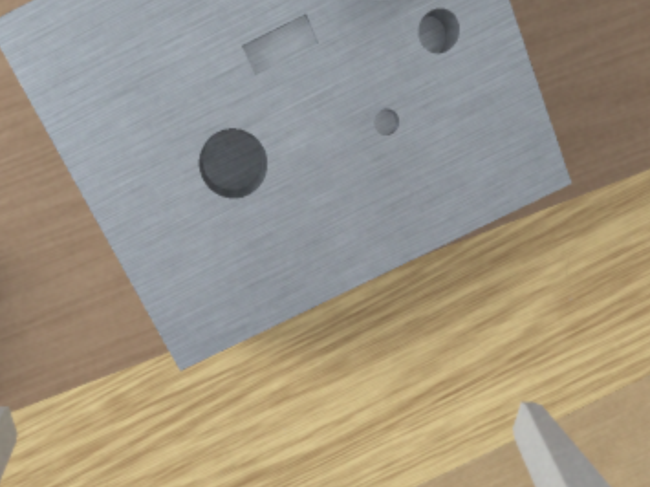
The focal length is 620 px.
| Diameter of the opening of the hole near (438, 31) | 2 cm |
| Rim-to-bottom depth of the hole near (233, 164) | 5 cm |
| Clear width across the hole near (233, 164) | 3 cm |
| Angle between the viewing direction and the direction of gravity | 13° |
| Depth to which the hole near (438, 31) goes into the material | 2 cm |
